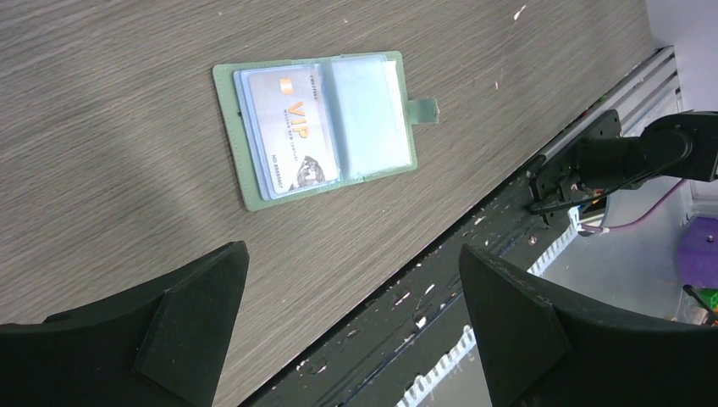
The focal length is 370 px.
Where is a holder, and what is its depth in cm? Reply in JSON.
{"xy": [317, 127], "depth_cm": 28.1}
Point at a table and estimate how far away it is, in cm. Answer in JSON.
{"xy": [102, 102], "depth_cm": 22.1}
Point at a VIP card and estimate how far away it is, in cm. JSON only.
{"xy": [292, 136], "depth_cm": 27.3}
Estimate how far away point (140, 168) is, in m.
0.234
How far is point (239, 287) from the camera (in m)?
0.140
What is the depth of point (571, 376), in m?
0.072
